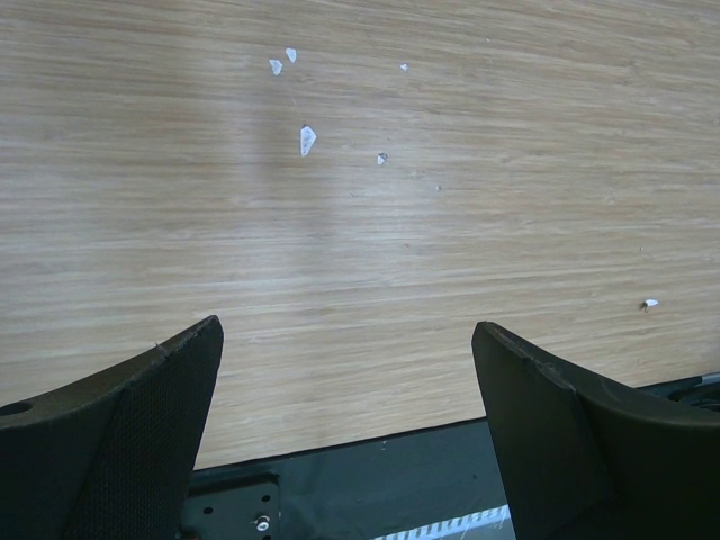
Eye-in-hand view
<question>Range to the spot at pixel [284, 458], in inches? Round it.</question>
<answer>It's about 13 inches away.</answer>
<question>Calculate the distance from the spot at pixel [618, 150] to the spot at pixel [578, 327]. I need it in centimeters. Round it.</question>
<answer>About 15 centimeters, straight-line.</answer>
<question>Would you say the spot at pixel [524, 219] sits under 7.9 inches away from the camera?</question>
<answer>no</answer>
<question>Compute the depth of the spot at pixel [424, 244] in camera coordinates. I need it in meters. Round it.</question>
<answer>0.30 meters or so.</answer>
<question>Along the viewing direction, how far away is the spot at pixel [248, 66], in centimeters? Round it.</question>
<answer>23 centimeters or so.</answer>
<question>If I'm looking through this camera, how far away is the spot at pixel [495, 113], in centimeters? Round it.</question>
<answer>Approximately 28 centimeters.</answer>
